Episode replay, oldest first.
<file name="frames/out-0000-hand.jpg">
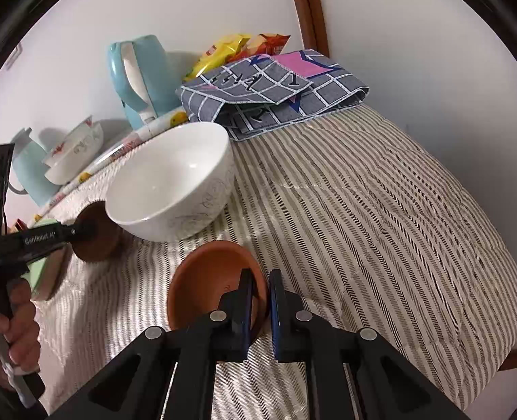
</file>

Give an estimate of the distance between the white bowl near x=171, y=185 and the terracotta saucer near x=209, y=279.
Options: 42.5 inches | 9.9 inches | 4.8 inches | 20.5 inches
4.8 inches

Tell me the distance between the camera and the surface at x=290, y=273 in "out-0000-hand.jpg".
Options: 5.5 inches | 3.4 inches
5.5 inches

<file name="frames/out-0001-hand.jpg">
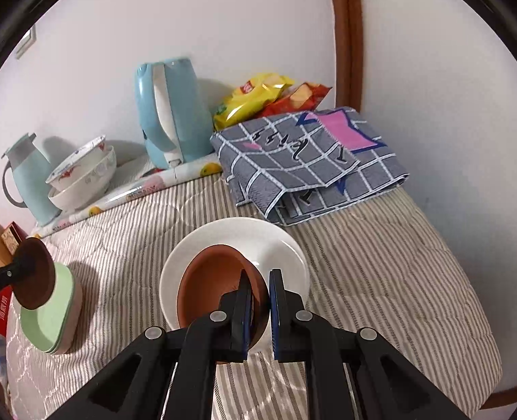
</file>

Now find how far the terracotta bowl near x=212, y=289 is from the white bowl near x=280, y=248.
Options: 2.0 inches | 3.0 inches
3.0 inches

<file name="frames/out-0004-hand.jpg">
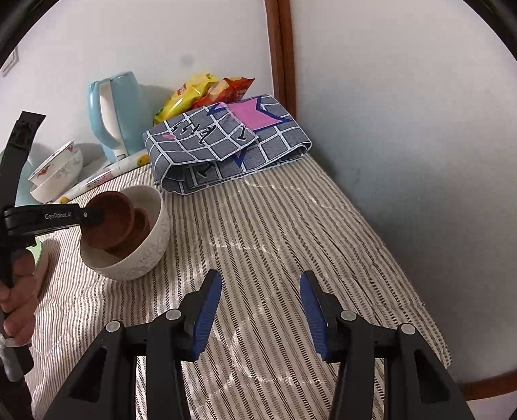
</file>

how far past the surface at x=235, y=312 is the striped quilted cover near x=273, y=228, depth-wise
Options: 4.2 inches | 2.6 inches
2.6 inches

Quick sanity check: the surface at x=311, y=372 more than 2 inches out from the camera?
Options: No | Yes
Yes

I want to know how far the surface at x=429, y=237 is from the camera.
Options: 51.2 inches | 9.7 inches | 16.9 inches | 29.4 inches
9.7 inches

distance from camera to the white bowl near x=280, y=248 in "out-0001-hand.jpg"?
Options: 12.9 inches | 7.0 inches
7.0 inches

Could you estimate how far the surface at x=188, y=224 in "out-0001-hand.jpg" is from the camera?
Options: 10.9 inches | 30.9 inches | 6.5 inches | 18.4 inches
10.9 inches

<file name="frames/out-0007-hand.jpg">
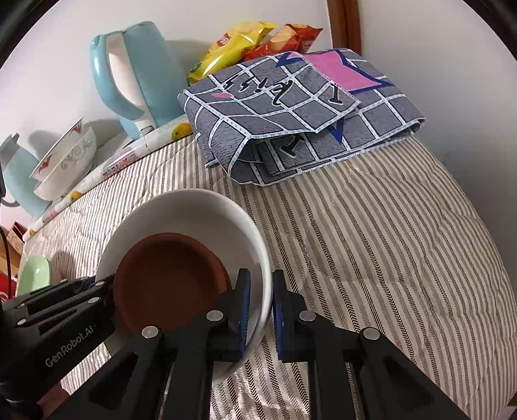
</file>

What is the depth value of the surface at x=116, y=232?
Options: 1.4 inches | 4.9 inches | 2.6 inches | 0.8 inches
4.9 inches

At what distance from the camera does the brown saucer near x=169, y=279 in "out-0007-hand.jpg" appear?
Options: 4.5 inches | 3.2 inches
4.5 inches

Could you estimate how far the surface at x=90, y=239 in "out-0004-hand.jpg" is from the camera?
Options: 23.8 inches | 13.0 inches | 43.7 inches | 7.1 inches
7.1 inches

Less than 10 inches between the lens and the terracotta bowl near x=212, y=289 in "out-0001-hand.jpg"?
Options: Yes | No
Yes

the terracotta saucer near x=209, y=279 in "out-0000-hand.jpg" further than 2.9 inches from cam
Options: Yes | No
Yes

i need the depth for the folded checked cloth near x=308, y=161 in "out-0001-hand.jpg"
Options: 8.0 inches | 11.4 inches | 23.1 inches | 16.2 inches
11.4 inches

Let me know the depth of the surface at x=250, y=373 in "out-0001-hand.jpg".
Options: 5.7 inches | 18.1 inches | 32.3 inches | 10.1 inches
5.7 inches

